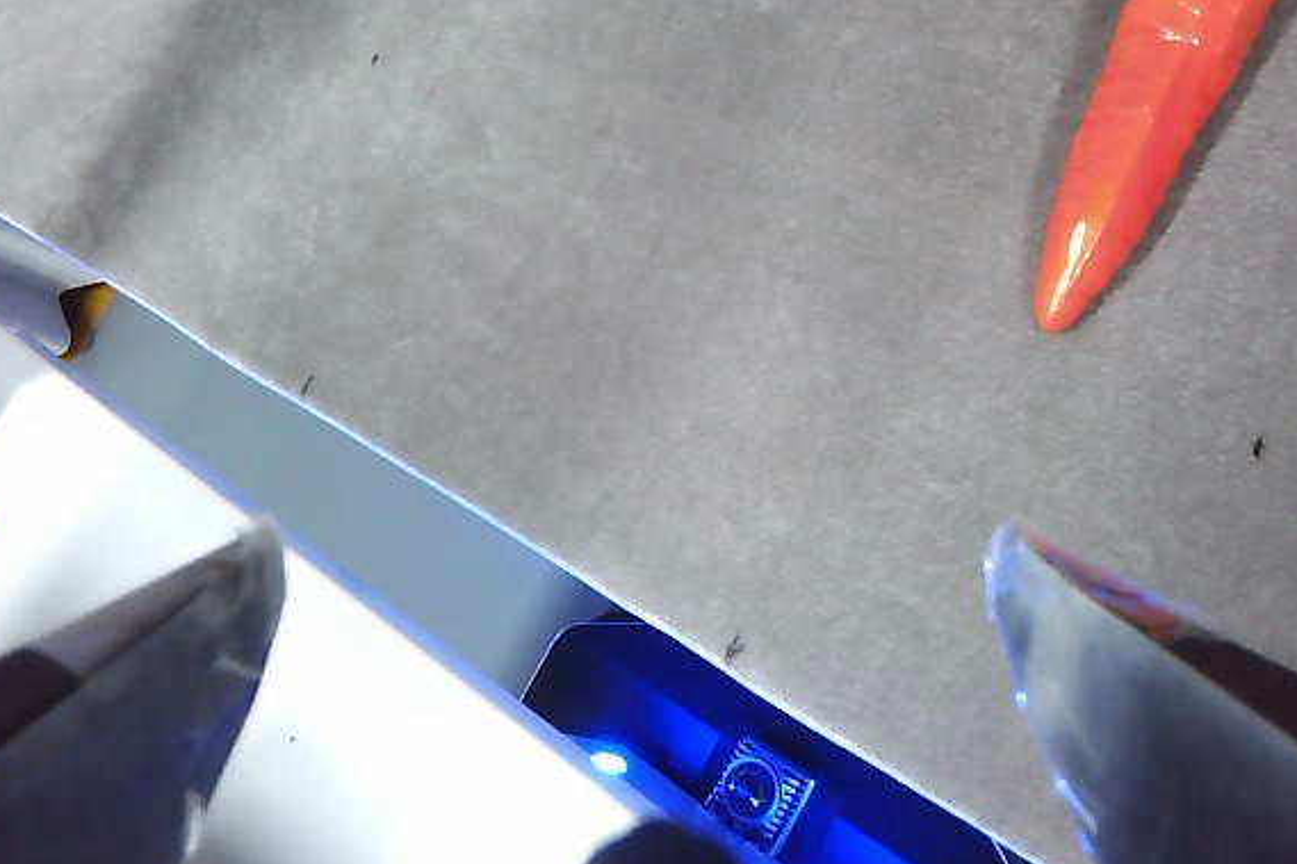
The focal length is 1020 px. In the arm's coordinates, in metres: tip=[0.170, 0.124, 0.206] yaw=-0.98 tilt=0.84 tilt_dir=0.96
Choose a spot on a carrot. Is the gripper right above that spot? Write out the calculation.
Carrot: at (1163, 64)
Going straight down, the gripper lands at: (893, 691)
Offset right in the image ≈ 0.098 m
Offset up in the image ≈ 0.166 m
Image right, in the arm's axes = (cos(yaw), sin(yaw)) = (cos(-0.98), sin(-0.98)) = (0.557, -0.830)
Image up, in the arm's axes = (-sin(yaw), cos(yaw)) = (0.830, 0.557)
Move = offset right × image right + offset up × image up = 0.098 × (0.557, -0.830) + 0.166 × (0.830, 0.557) = (0.192, 0.011) m
Goal = tip + move = (0.170, 0.124) + (0.192, 0.011) = (0.362, 0.135) m
Length of the move = √(0.192² + 0.011²) = 0.192 m
Lined up (within 0.02 m)? 0.192 ≥ 0.02, so no
